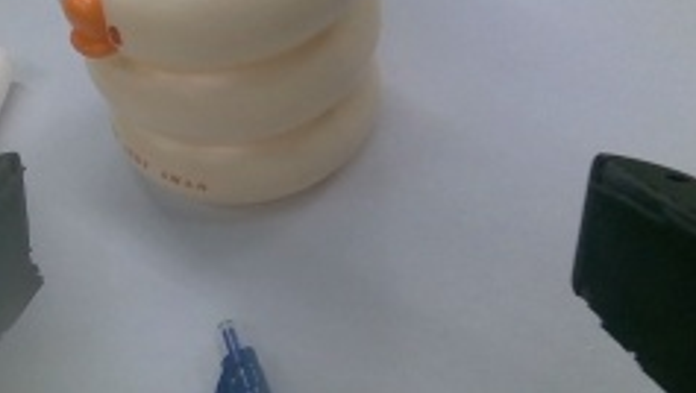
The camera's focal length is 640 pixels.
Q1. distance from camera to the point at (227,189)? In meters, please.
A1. The depth is 0.211 m.

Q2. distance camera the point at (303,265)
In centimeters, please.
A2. Estimated at 21.5 cm.

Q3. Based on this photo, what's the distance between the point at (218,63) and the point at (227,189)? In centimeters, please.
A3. approx 5.4 cm

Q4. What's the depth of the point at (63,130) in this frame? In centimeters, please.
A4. Approximately 25.4 cm.

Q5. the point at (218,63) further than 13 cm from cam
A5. yes

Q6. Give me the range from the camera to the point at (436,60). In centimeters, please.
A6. Maybe 27.3 cm.

